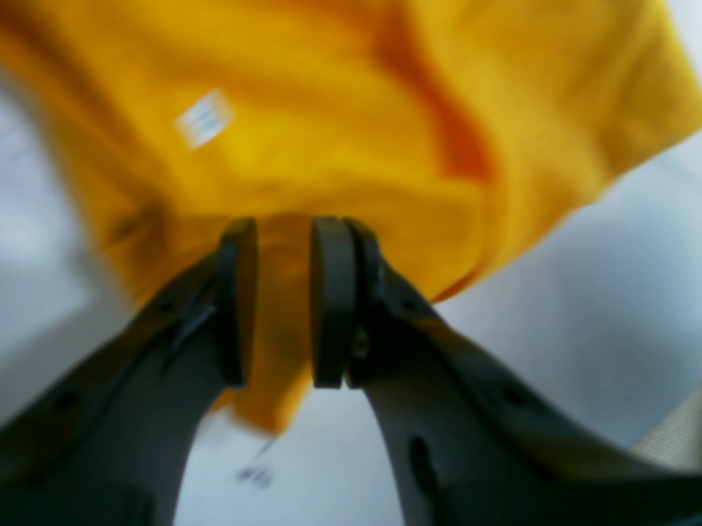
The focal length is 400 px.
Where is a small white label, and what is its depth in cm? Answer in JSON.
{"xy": [202, 117], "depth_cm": 13.6}
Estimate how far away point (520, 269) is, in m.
0.18
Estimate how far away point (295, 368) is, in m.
0.14
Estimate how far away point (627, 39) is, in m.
0.16
